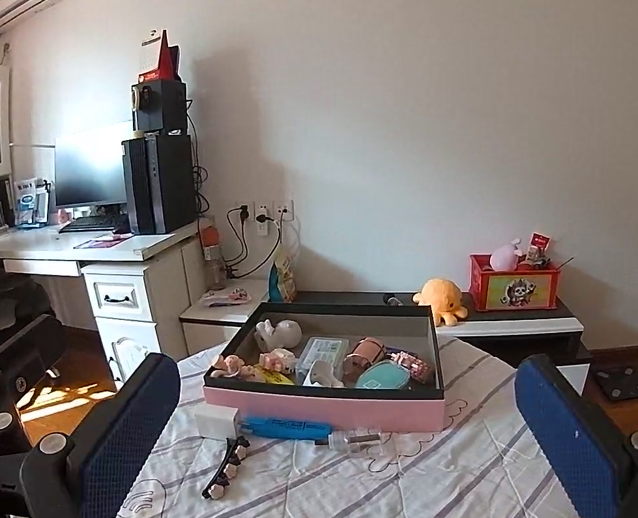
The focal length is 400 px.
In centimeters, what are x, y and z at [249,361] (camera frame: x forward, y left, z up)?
(56.7, 10.2, -14.9)

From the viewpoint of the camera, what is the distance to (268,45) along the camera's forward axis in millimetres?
1487

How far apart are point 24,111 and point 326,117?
1847 mm

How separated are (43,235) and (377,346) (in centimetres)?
178.9

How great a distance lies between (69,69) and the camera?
5.500ft

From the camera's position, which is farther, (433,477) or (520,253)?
(520,253)

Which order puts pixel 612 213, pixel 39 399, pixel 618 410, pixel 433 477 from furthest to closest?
pixel 39 399, pixel 612 213, pixel 618 410, pixel 433 477

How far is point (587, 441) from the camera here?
65 millimetres

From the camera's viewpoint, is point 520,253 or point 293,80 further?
point 293,80

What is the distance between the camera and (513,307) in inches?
53.76

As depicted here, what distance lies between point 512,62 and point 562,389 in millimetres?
1645

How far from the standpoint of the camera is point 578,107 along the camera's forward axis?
131.1 centimetres

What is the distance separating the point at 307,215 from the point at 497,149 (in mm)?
814

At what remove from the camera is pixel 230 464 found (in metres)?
0.36

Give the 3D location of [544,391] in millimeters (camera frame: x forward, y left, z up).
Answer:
(87, -57, -34)

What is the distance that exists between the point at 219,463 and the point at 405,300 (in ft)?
3.93

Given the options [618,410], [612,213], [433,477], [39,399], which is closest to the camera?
[433,477]

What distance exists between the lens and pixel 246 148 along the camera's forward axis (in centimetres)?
161.3

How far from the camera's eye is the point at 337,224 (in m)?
1.63

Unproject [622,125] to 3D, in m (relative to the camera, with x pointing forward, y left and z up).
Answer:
(1.283, -1.284, 0.563)

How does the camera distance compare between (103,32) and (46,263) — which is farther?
(103,32)

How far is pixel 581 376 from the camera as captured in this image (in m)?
1.21

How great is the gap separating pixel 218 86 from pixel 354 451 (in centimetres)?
157.2
